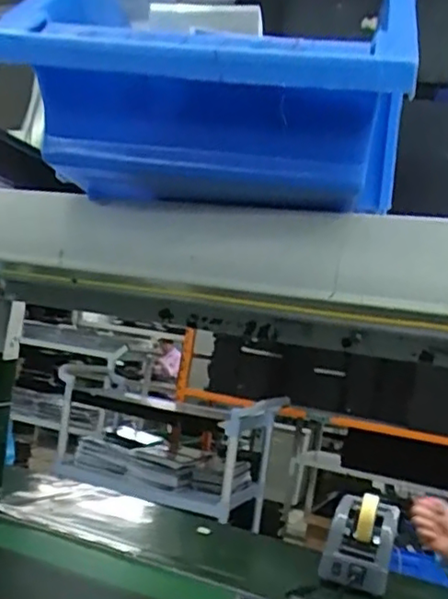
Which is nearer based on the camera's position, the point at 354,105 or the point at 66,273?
the point at 354,105

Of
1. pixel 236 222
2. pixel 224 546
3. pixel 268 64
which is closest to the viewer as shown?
pixel 268 64

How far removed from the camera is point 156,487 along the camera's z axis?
262.3 cm

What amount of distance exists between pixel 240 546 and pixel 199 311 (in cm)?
80.6

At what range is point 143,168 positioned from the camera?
1.129ft

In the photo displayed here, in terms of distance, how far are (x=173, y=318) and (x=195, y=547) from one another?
2.580 ft

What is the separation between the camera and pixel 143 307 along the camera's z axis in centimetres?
105.8

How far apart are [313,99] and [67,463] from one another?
8.700 ft

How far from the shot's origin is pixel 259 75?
29.1 cm

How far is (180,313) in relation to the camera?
103.9 centimetres

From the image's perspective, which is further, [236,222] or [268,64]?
[236,222]

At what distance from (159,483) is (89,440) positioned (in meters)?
0.390

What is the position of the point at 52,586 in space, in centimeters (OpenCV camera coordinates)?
(-27.1, 45.3, 98.0)

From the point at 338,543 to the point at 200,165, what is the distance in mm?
943

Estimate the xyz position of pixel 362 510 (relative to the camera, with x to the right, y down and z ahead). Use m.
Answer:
(0.248, 0.376, 1.127)

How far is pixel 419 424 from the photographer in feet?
9.218

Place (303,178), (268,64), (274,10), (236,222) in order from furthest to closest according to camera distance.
1. (274,10)
2. (236,222)
3. (303,178)
4. (268,64)

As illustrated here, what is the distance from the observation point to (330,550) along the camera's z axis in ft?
3.604

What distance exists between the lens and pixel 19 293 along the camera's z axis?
1.162 meters

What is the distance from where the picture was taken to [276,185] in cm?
35.6

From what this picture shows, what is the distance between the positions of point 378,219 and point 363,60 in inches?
3.66

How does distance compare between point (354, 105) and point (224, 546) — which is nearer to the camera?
point (354, 105)

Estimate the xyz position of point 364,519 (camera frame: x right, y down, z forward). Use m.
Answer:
(0.252, 0.393, 1.128)
